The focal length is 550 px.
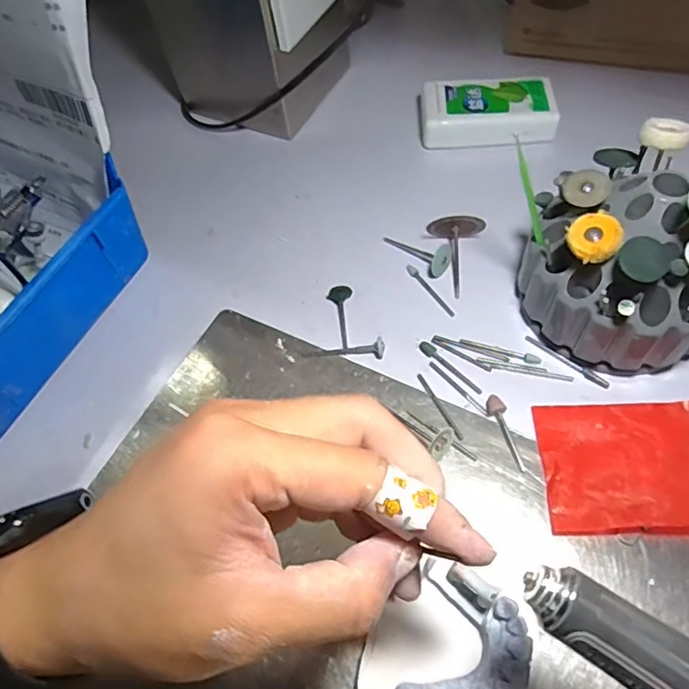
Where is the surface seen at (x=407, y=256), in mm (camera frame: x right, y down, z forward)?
(40, -56, 349)

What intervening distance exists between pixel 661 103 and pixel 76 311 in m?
0.457

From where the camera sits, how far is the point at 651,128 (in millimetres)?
253

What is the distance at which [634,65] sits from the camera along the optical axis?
431 mm

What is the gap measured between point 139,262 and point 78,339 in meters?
0.063

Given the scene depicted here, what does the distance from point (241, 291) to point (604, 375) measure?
0.218m

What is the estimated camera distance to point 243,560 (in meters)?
0.156

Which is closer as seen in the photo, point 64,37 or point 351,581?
point 351,581

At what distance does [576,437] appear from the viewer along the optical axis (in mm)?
279

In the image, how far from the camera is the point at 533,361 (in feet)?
0.995

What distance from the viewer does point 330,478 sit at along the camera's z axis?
6.21 inches

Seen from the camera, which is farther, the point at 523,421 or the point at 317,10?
the point at 317,10

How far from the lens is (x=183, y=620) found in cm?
15.0

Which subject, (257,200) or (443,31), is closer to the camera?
(257,200)

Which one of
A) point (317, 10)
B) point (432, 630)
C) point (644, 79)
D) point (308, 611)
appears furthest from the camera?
point (644, 79)

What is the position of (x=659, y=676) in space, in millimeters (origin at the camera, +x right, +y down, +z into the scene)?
(86, 91, 150)

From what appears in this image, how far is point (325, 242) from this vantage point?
1.193ft

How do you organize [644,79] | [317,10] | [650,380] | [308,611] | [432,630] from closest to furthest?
[308,611] < [432,630] < [650,380] < [317,10] < [644,79]

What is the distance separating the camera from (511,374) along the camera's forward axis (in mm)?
303

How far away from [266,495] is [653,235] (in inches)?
8.23

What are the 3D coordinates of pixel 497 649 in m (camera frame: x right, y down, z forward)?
(0.060, 0.119, 0.215)

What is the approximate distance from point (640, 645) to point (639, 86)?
1.432ft

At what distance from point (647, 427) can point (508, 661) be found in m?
0.139
